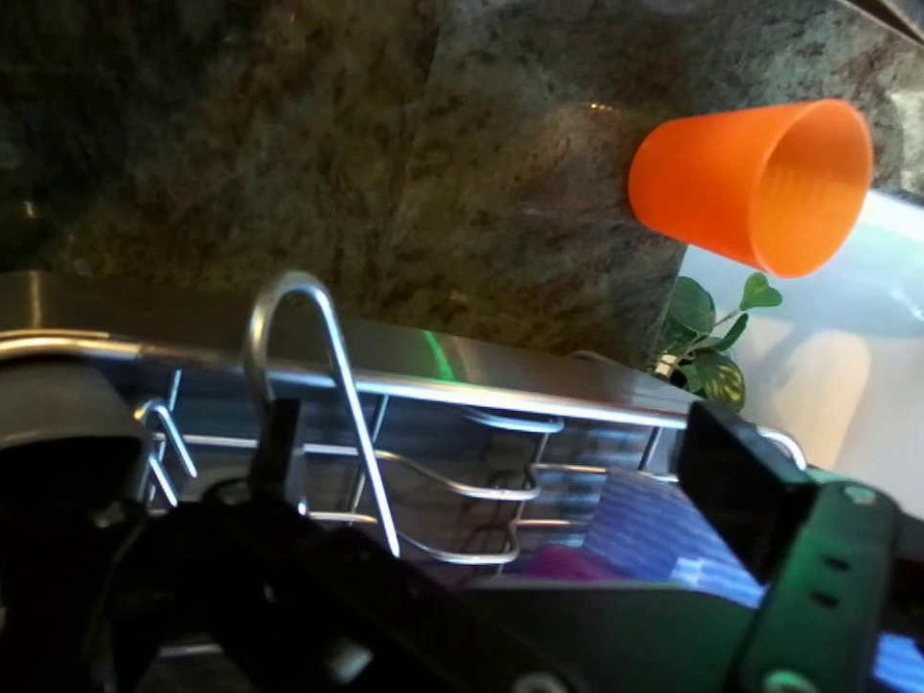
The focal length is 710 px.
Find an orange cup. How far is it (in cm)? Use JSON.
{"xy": [748, 176], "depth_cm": 29.2}
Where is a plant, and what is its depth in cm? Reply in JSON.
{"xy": [705, 373], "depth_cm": 56.3}
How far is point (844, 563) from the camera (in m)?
0.091
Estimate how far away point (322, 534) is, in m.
0.097
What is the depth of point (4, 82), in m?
0.242
